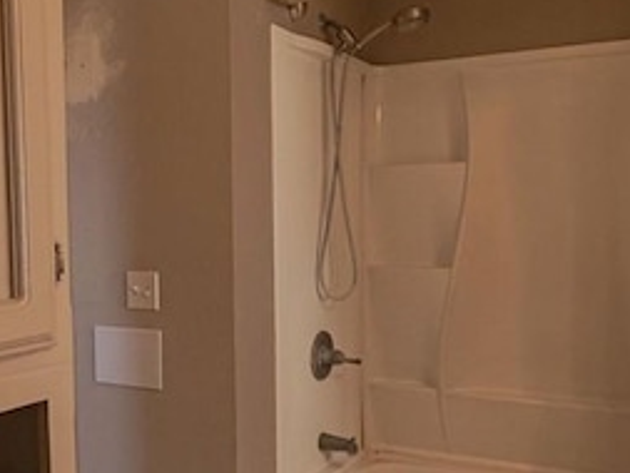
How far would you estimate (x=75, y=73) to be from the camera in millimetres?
2284

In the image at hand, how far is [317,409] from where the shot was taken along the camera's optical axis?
8.19 feet

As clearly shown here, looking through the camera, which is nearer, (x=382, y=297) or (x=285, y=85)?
(x=285, y=85)

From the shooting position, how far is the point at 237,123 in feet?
6.79

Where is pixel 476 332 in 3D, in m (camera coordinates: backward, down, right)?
(-2.68, 0.37, 0.62)

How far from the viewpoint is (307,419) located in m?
2.42

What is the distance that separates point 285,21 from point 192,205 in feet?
2.24

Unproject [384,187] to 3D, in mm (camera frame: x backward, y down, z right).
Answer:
(-2851, -184, 281)

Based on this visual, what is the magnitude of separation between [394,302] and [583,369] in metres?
0.75

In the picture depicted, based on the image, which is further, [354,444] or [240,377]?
[354,444]

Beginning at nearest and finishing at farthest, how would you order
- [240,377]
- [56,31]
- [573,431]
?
[56,31]
[240,377]
[573,431]

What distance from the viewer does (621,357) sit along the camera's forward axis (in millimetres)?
2444

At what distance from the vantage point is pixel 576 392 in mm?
2511

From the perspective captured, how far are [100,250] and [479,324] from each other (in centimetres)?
140

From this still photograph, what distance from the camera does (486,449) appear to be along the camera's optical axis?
264 cm

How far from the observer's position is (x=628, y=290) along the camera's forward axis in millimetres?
2437

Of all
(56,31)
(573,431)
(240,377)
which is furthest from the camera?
(573,431)

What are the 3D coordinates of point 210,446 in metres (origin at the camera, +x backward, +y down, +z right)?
(-2.07, 0.63, -0.31)

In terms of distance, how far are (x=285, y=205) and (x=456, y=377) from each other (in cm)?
98

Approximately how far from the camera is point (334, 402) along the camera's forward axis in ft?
8.60

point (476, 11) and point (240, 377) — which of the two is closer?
point (240, 377)

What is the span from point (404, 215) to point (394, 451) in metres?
0.94

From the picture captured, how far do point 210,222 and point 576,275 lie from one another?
133cm
